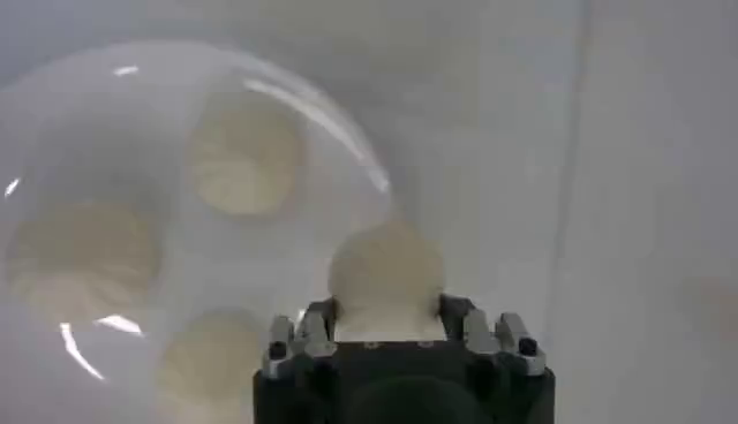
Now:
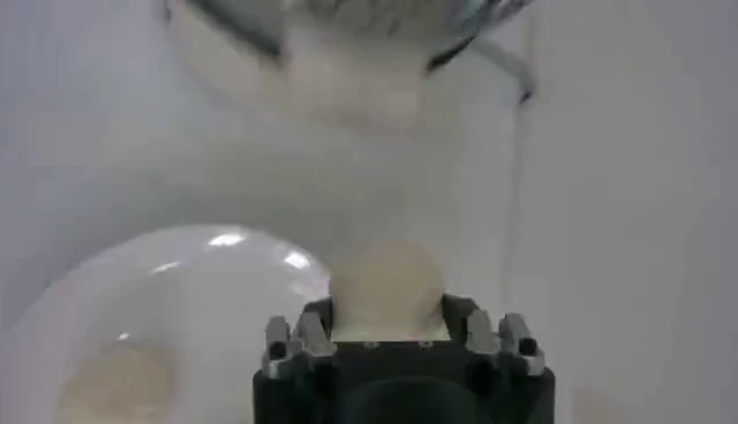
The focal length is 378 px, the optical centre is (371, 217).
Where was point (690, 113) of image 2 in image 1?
out of view
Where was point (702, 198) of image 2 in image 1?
out of view
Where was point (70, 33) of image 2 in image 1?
out of view
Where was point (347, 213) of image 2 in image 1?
[361, 54]
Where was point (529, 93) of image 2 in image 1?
out of view
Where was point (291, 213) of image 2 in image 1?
[286, 47]
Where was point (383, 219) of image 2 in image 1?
[407, 66]
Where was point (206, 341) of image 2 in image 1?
[179, 204]
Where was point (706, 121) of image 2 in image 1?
out of view
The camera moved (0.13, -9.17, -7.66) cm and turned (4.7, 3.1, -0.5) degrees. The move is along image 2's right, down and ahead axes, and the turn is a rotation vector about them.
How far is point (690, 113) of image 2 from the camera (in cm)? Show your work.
Same point in image 1: out of view, so can't triangulate
Depth ≈ 45.8 cm
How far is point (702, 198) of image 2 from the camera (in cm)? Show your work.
Same point in image 1: out of view, so can't triangulate
Depth ≈ 46.8 cm
